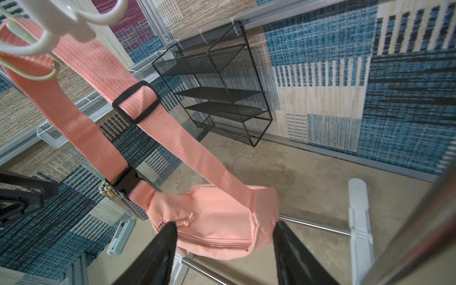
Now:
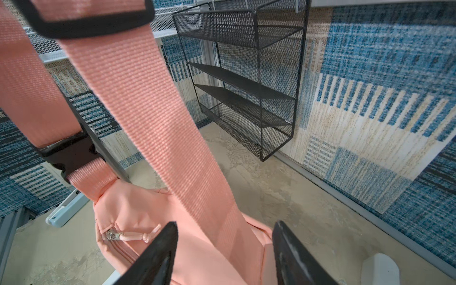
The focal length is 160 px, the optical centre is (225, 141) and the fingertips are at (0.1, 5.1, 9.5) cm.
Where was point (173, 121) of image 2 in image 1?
[180, 139]
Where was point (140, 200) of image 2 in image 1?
[174, 201]
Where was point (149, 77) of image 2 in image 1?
[165, 123]
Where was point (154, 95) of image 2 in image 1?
[170, 129]
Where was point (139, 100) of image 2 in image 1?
[165, 133]
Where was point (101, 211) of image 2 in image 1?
[152, 213]
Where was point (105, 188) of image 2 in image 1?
[150, 199]
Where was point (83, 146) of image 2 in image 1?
[131, 175]
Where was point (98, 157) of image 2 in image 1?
[141, 179]
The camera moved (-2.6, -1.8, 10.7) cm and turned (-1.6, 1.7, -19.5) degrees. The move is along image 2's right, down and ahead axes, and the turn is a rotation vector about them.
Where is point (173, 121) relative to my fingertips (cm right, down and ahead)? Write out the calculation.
Match in image 1: (180, 139)
Lens distortion: small
With the camera's turn undone = (180, 139) rotated by (1.6, -1.7, 19.5) degrees = (179, 119)
Shift in x = 179 − 173 = 6 px, too small to triangulate
Depth ≈ 8.7 cm
Right of the camera = (x − centre x) × depth / focal length = (173 − 225) × 8.7 / 160 = -2.8 cm
Down from the camera = (y − centre y) × depth / focal length = (121 − 141) × 8.7 / 160 = -1.1 cm
Offset = (right, down, depth) − fingertips = (-2.8, -1.1, 8.7) − (0.1, 5.1, 9.5) = (-2.9, -6.2, -0.8) cm
Would the fingertips close on that exact spot? no
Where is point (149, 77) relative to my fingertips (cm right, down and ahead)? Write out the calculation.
Match in image 1: (165, 123)
Lens distortion: small
With the camera's turn undone = (165, 123) rotated by (1.6, -1.7, 19.5) degrees = (170, 98)
Shift in x = 170 − 149 = 21 px
Pixels from centre = 170 − 225 = -55 px
Depth = (focal length × move right − pixels from centre × move ahead) / shift = (160 × (-2.6) − (-55) × 10.7) / 21 = (-416 − (-588.5)) / 21 = 172.5 / 21 = 8.2 cm
Right of the camera ≈ -3.9 cm
Down from the camera ≈ -3.0 cm
Offset = (right, down, depth) − fingertips = (-3.9, -3.0, 8.2) − (0.1, 5.1, 9.5) = (-4.0, -8.1, -1.3) cm
Would the fingertips close on that exact spot? no
